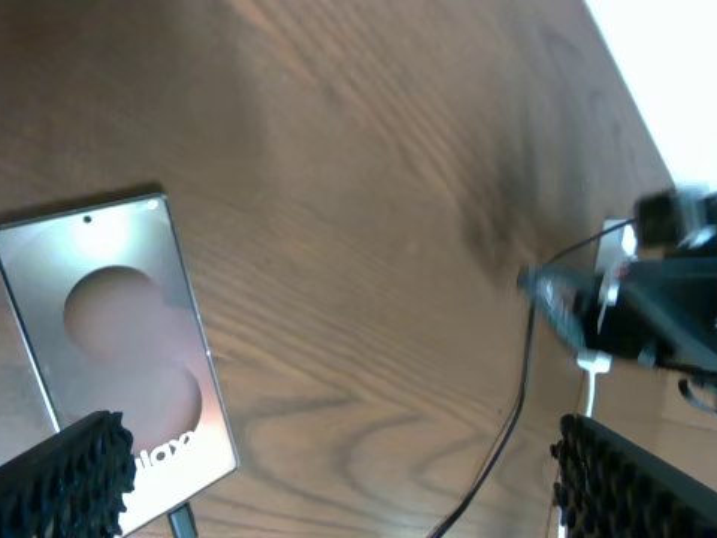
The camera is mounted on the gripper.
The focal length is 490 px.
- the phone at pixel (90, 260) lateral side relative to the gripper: left
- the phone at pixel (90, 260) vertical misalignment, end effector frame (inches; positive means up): -1
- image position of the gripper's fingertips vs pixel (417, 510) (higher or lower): higher
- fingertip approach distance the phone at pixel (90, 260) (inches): 5
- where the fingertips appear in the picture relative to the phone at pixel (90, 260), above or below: below
